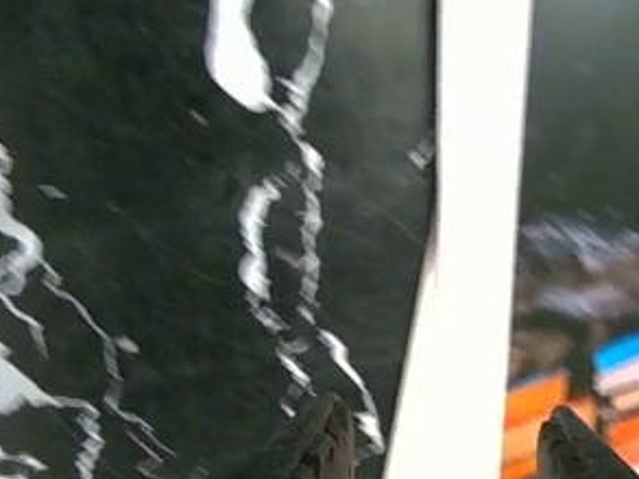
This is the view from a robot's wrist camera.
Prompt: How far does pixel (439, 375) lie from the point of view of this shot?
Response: 8.5 inches from the camera.

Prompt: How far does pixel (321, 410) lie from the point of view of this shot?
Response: 5.3 inches from the camera.

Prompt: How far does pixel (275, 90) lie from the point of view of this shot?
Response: 6.5 inches from the camera.

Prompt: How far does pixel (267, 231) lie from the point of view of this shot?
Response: 7.2 inches from the camera.

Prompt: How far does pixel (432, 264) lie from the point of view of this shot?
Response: 7.7 inches from the camera.

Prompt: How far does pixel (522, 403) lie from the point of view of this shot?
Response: 9.1 inches from the camera.

